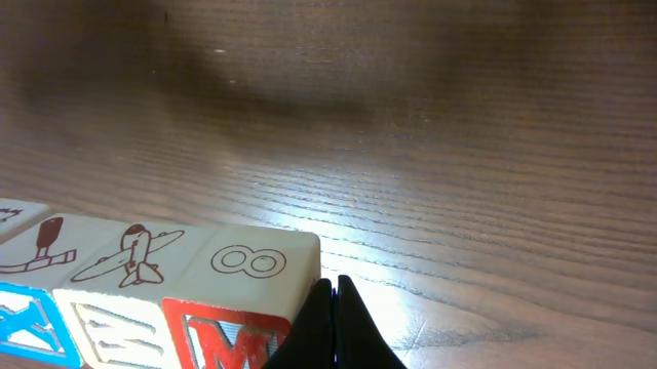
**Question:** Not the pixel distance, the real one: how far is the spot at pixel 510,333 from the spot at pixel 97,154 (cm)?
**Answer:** Taking depth into account, the spot at pixel 510,333 and the spot at pixel 97,154 are 26.1 cm apart.

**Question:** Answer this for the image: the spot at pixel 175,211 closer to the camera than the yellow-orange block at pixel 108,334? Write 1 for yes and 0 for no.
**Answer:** 0

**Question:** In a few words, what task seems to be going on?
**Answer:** Picking up or lining up toy blocks

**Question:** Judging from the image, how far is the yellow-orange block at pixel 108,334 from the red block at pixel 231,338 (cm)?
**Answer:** Measured point to point, the yellow-orange block at pixel 108,334 and the red block at pixel 231,338 are 3.6 cm apart.

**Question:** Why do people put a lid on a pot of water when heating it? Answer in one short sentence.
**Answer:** The lid traps heat, so the water boils faster.

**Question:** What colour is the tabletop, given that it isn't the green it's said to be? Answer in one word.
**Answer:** Brown

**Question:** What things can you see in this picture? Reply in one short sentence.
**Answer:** A row of pale toy blocks with printed pictures and coloured sides, a dark gripper tip and a brown wood-grain surface.

